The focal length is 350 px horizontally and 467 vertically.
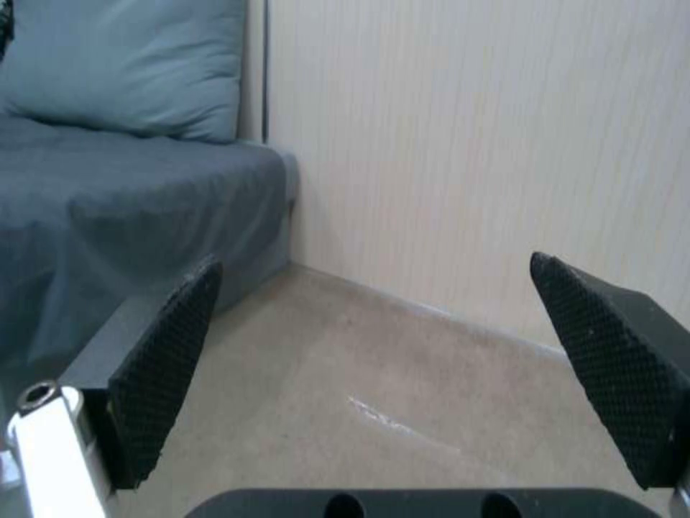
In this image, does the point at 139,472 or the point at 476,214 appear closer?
the point at 139,472

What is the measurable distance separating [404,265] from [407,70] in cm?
39.8

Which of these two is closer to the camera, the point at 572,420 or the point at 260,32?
the point at 572,420

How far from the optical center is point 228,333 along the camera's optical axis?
82.0 centimetres

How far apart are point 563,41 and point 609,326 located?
0.854 meters

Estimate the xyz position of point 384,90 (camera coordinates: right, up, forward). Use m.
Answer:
(0.101, 0.340, 0.927)

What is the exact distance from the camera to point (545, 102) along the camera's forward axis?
786mm

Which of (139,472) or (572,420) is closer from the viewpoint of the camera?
(139,472)

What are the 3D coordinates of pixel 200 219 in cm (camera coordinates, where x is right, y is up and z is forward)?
(-29.4, 6.4, 70.8)

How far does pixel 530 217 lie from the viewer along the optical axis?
856mm

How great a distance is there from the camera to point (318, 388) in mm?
706

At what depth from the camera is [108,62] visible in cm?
92.4

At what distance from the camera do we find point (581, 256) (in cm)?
83.2

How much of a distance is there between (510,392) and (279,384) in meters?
0.504

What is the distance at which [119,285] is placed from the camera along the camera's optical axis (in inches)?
21.71

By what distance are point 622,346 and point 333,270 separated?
3.438 ft

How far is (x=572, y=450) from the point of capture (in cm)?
65.3

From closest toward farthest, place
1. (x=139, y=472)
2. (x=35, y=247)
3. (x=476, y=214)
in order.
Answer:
(x=139, y=472) → (x=35, y=247) → (x=476, y=214)

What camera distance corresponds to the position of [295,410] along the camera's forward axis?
2.134 feet

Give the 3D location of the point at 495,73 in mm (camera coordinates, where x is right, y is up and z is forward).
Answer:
(349, 330, 812)

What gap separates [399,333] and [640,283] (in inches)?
22.02

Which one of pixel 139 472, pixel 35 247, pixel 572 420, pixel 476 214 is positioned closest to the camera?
pixel 139 472

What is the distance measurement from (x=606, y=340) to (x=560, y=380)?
2.915 ft
